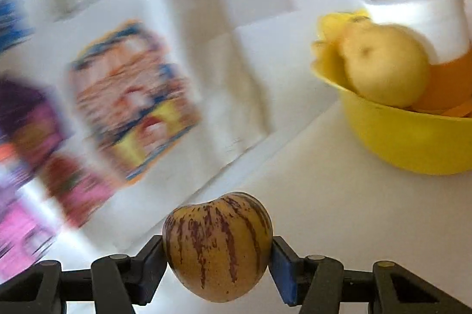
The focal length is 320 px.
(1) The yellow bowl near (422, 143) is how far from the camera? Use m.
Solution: 0.191 m
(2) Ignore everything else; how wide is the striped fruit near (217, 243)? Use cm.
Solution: 4.2 cm
